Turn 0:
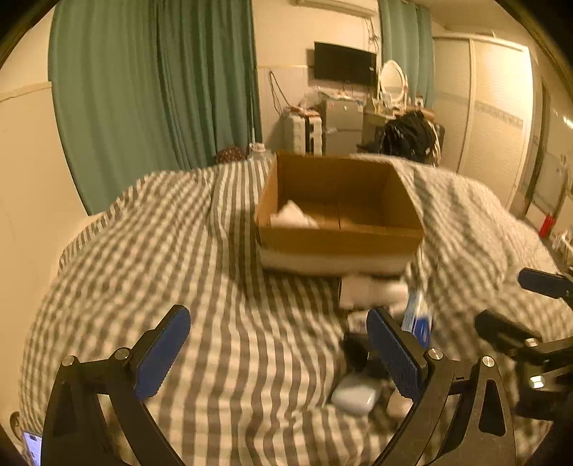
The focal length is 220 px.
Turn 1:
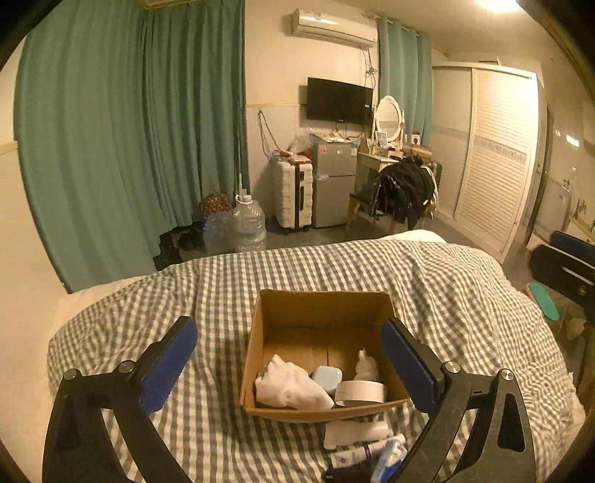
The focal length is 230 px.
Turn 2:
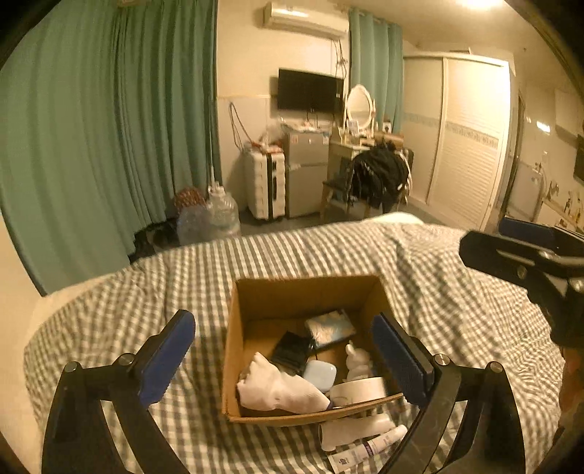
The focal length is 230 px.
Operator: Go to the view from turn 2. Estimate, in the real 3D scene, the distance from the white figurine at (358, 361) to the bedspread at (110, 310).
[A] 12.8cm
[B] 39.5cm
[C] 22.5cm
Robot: [B]
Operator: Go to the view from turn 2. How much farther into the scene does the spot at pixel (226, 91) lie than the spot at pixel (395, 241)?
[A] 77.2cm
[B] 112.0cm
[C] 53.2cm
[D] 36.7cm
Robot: [B]
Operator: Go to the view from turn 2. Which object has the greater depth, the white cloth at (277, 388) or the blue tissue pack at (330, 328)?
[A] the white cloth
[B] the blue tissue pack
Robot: [B]
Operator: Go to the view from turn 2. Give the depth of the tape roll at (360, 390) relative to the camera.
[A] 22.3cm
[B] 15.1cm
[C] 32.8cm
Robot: [A]
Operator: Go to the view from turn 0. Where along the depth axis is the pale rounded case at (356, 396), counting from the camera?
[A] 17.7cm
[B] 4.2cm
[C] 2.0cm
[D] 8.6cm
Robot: [A]
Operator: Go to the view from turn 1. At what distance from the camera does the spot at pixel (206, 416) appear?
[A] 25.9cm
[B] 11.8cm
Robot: [A]
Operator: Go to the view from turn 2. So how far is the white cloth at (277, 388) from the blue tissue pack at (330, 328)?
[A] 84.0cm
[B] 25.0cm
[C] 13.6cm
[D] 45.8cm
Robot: [C]
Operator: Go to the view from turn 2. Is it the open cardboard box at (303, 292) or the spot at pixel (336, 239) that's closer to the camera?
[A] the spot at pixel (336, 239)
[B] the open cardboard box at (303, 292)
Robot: [B]
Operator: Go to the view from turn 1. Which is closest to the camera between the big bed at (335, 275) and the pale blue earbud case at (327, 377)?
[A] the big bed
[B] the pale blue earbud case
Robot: [B]
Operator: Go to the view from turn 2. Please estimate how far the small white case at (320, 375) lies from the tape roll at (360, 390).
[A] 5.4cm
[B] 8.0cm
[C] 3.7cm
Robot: [B]
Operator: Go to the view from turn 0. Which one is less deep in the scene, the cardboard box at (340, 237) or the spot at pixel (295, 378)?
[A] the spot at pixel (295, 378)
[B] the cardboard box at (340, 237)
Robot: [A]
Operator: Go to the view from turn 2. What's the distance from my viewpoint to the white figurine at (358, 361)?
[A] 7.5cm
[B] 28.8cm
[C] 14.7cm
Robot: [B]
